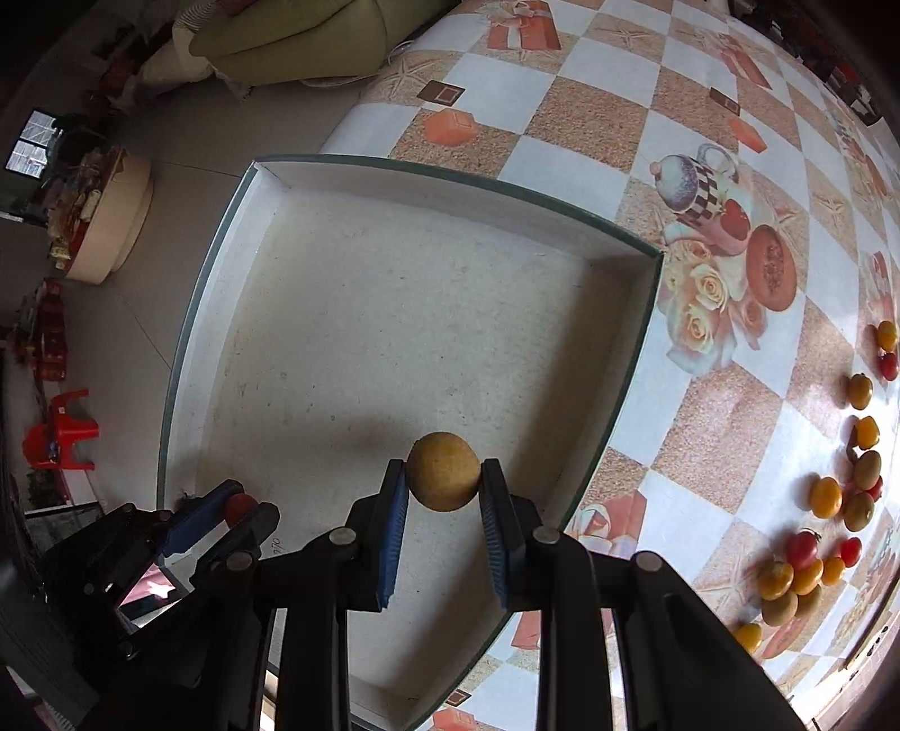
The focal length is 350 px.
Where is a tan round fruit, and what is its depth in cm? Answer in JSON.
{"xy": [442, 477], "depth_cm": 10.5}
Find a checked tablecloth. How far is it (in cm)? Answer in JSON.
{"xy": [590, 113], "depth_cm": 14.1}
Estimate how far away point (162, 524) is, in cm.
11.7
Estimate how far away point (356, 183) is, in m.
0.151
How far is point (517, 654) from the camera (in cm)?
14.4
